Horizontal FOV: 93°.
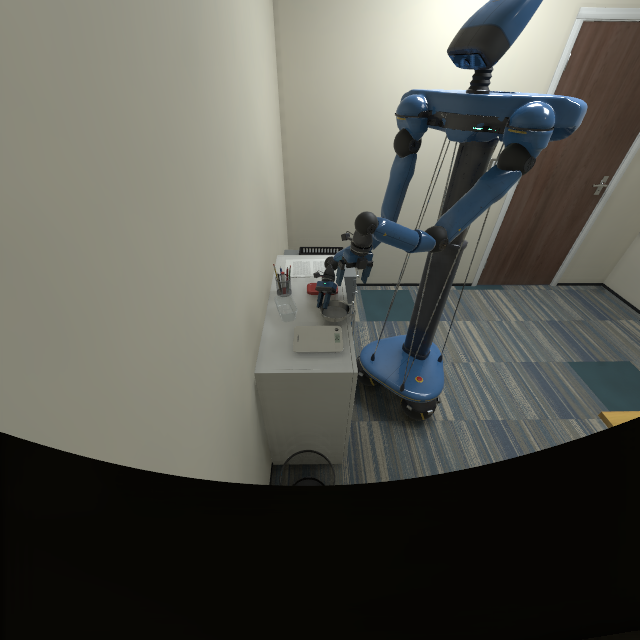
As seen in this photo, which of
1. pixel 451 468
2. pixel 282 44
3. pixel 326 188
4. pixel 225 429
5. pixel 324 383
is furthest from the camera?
pixel 326 188

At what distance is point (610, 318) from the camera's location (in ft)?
9.124

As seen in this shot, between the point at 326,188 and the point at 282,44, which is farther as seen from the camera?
the point at 326,188

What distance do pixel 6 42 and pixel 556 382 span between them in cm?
286.6

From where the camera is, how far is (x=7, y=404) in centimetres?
24.1

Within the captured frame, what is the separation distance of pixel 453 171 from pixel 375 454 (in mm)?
1540

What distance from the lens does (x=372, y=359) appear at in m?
1.977

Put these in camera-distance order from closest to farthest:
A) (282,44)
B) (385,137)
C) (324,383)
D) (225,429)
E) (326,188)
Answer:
(225,429)
(324,383)
(282,44)
(385,137)
(326,188)

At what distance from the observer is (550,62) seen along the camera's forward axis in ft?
6.690

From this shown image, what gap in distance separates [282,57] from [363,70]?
54.7cm

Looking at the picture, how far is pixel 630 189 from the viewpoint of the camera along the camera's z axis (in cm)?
258.3

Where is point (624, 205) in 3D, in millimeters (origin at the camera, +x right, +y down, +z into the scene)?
(2691, -1012, 2670)

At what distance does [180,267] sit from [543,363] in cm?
271.4

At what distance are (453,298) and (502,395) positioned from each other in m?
1.160

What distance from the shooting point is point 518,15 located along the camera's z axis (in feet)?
2.855

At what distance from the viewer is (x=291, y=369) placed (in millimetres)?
1235

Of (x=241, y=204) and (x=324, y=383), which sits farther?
(x=324, y=383)

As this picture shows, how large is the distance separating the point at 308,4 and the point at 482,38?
5.045 ft

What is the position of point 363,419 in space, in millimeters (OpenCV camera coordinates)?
(282, 645, 1958)

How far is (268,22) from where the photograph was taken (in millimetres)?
1662

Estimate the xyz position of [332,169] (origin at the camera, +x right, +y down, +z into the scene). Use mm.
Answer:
(101, -1216, 2442)

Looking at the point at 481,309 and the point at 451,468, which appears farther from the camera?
the point at 481,309

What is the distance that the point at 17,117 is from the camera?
25.0 centimetres
